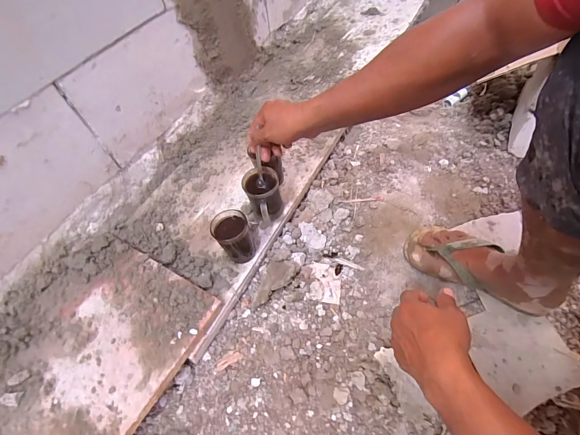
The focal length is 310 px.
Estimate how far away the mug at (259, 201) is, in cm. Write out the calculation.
Edges: (252, 168), (275, 218)
Physical size ≈ 10.9 cm
Apparent size = sqrt((275 - 252)^2 + (218 - 168)^2) = 55 px
Distance = focal length * physical size / apparent size = 310 * 10.9 / 55 = 61.4 cm
